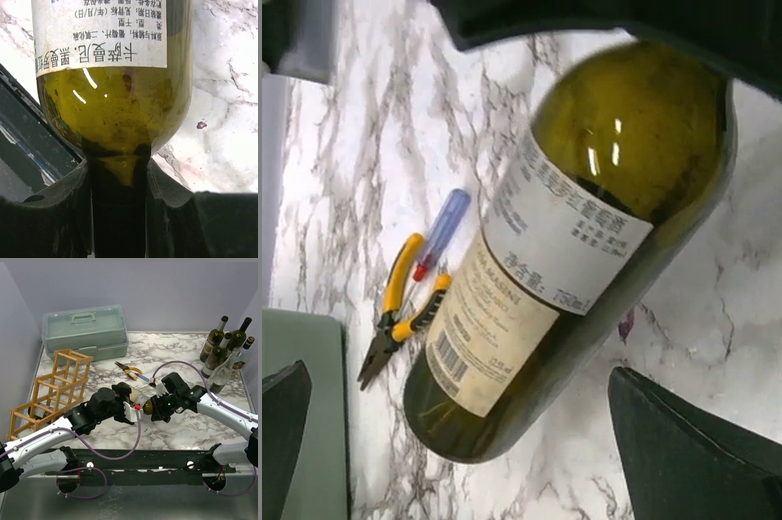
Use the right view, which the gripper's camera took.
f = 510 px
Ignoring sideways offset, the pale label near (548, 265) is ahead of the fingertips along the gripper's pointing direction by 5.2cm.
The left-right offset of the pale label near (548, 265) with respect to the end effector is 3.1cm to the right.
